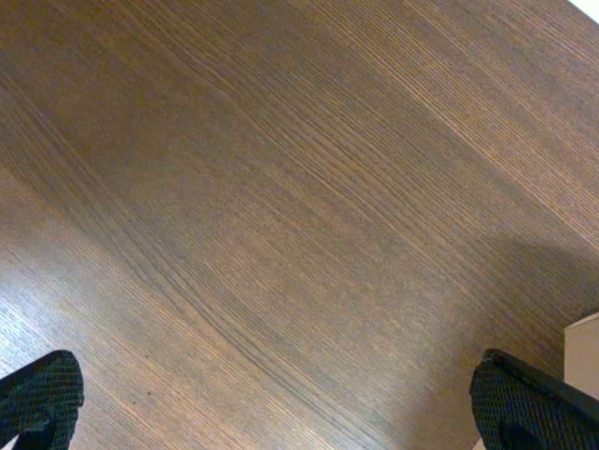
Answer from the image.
Could you estimate how far the surface at (231, 259) is from the camera (cm)?
35.8 cm

Give me the depth of the surface at (4, 281). Give it in cm.
35.9 cm

For this image, determine the depth of the surface at (226, 171). Give it in cm.
35.8 cm

Estimate the camera's range to the surface at (197, 43). Give it in cm.
35.8 cm

Does the surface at (121, 38) sit beyond the 20 cm mark from the camera?
yes

Say whether the surface at (280, 284) is located less than 80 cm from the camera that shot this.
yes

Depth reading at the surface at (231, 69) (cm)?
35.8 cm

